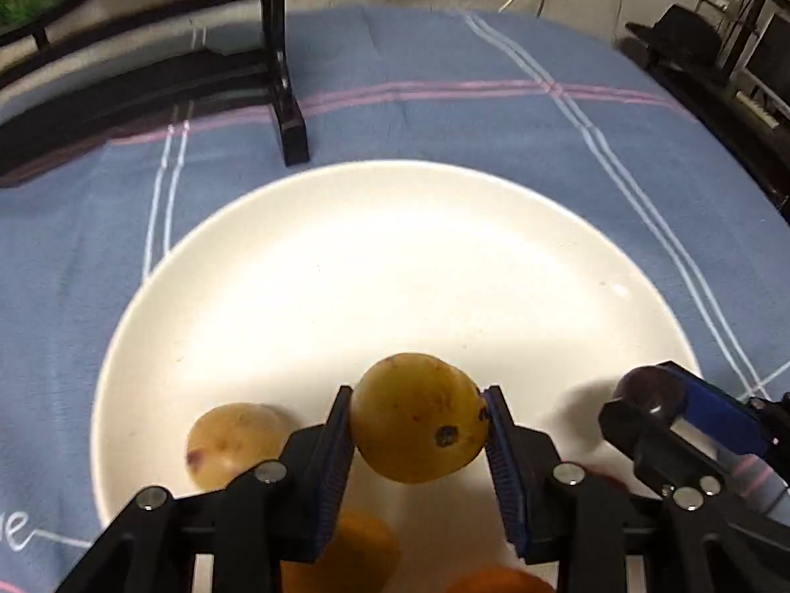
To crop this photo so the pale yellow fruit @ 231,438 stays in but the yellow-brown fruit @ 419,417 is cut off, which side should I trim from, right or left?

Right

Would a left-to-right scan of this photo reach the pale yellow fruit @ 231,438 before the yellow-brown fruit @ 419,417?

Yes

